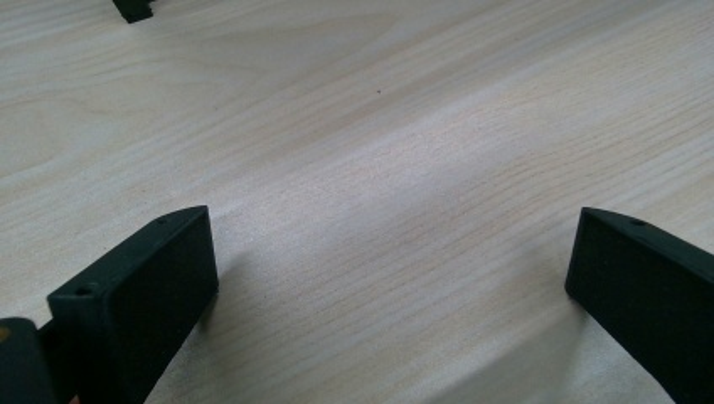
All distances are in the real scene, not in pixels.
how far is it point column 332, row 165 to point column 457, row 135 -> approximately 46 mm
Are the camera and point column 332, row 165 separated by more than 100 mm? Yes or no? -> yes
Is the gap between the camera and point column 671, row 54 smaller than 300 mm? Yes or no? -> yes
Depth of point column 457, row 135 from the viewer? -> approximately 132 mm
